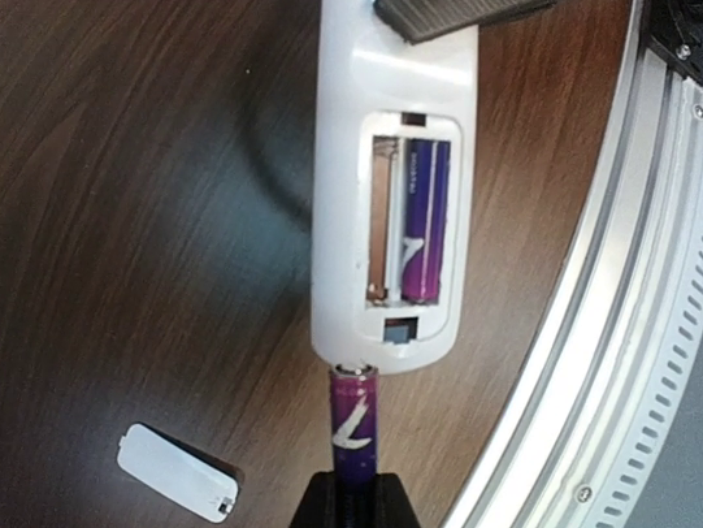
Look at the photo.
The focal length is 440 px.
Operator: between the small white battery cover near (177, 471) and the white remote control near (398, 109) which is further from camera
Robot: The small white battery cover.
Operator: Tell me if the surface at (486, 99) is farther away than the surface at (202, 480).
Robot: Yes.
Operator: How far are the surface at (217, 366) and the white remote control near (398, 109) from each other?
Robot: 14.4 cm.
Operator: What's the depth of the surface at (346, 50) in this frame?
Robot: 9.9 cm.
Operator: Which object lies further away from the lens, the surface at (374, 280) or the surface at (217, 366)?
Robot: The surface at (217, 366).
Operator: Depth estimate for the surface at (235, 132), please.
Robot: 20.2 cm.
